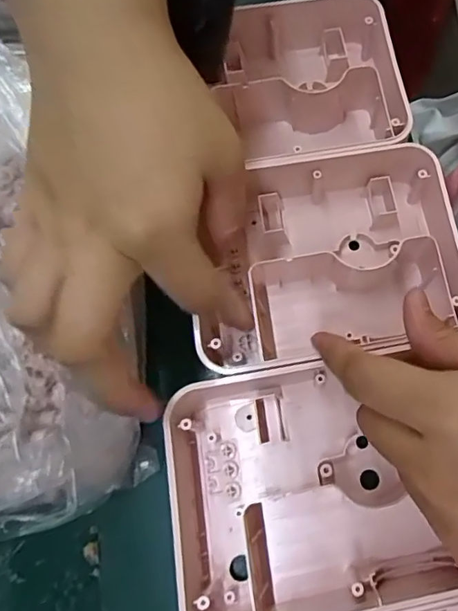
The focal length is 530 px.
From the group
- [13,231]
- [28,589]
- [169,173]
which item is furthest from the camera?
[28,589]

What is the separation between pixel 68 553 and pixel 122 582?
2.7cm

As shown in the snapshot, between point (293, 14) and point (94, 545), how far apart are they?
288 millimetres

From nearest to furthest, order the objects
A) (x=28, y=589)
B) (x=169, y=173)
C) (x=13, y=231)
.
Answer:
(x=169, y=173) < (x=13, y=231) < (x=28, y=589)

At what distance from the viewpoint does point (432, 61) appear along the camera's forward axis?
1.029m

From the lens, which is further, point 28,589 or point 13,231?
point 28,589

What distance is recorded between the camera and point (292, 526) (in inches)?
9.89

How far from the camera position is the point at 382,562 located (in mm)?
233

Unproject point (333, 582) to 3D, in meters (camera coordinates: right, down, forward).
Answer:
(0.050, 0.121, 0.235)

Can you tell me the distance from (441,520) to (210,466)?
12.0 cm

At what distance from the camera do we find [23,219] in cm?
20.9

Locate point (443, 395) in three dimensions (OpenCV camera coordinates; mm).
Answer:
(72, 29, 165)

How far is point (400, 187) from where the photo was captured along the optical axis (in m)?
0.280

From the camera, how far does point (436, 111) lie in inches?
16.93

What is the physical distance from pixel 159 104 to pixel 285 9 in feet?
0.503

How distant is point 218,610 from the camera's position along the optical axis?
0.794 ft

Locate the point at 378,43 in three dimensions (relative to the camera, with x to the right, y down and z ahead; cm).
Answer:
(8.7, -14.9, 28.1)

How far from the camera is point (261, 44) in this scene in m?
0.299

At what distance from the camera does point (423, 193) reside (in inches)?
10.06

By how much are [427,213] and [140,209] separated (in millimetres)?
150

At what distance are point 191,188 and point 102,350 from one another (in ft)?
0.202
